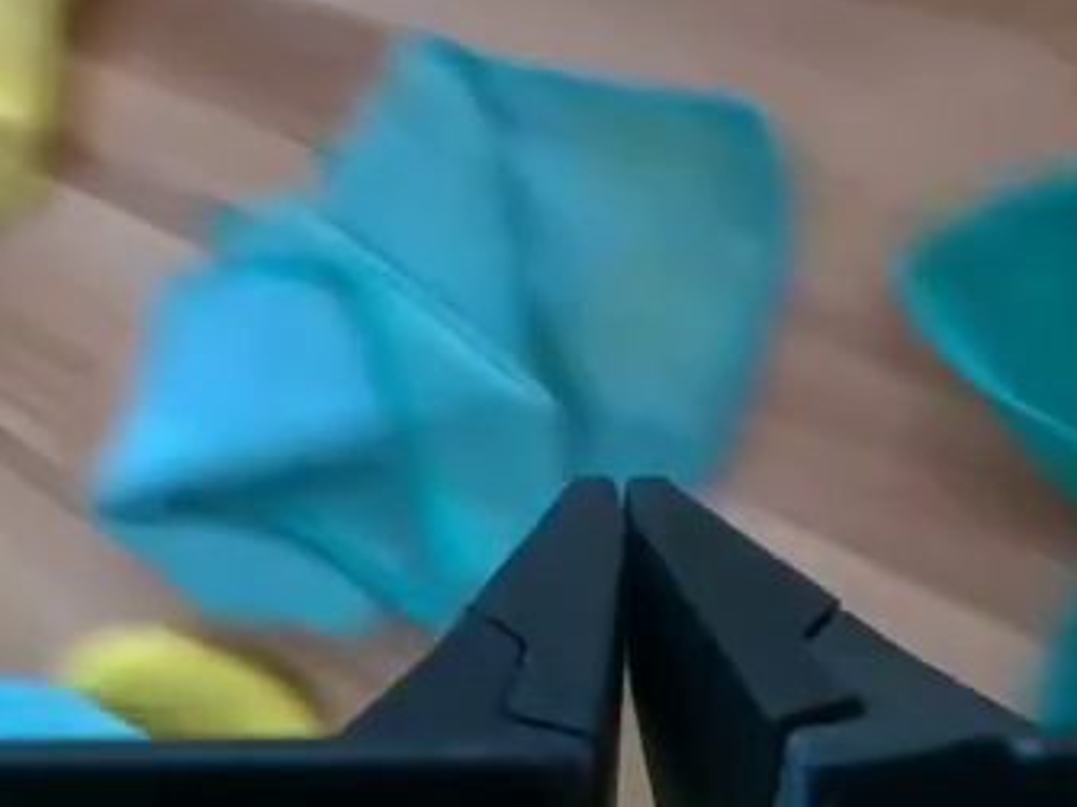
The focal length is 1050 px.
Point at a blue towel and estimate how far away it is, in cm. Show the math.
Location: (470, 323)
Edges: (392, 606), (505, 61)
Size in pixels = √((505 − 392)² + (606 − 61)²) = 557 px
Actual size ≈ 15.9 cm
Depth = focal length × actual size / size in pixels = 1050 × 15.9 / 557 = 30.0 cm
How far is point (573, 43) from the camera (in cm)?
30.4
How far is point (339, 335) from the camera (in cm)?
27.4
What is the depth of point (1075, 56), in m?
0.250
